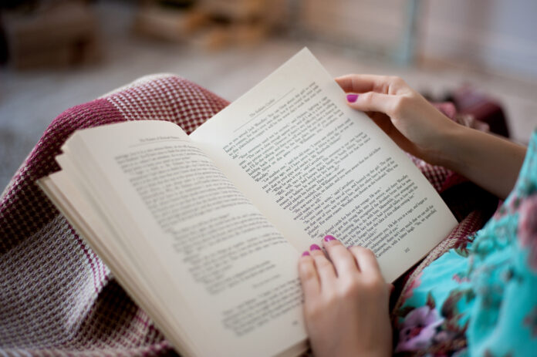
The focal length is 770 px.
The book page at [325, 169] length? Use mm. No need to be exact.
Around 185 mm long.

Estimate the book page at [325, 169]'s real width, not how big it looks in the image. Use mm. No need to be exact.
I'd estimate 106 mm.

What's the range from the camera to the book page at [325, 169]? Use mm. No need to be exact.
The depth is 575 mm.

